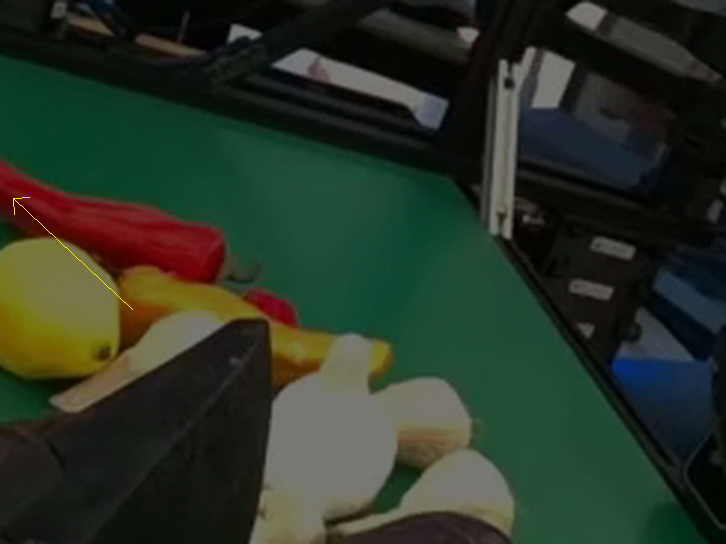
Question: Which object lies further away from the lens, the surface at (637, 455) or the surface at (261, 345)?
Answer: the surface at (637, 455)

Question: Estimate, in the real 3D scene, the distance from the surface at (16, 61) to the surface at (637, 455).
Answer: 50.8 centimetres

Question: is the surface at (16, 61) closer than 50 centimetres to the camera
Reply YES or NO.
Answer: NO

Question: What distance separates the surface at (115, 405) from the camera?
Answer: 8.3 centimetres

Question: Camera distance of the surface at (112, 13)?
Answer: 76.1 centimetres

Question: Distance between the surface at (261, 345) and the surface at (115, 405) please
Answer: 2.1 centimetres

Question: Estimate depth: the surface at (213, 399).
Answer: 8.4 centimetres

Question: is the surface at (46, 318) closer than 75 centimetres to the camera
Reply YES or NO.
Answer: YES

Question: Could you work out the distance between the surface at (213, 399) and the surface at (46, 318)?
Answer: 32.1 centimetres

